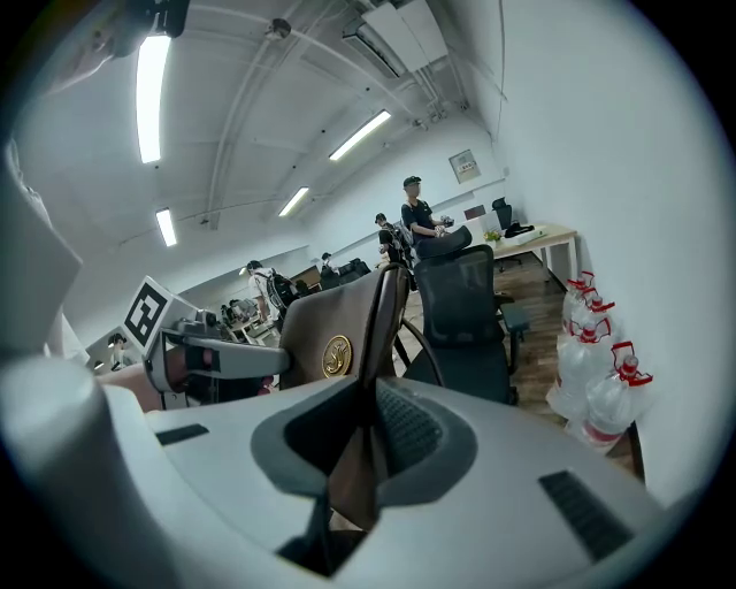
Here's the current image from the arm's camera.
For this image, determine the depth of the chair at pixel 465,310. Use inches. About 36.5in
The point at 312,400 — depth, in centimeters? About 7.0cm
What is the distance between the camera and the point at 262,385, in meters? About 0.161m
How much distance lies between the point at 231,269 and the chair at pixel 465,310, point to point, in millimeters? About 5140mm
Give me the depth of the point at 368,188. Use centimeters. About 378.9cm
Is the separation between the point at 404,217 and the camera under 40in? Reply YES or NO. NO
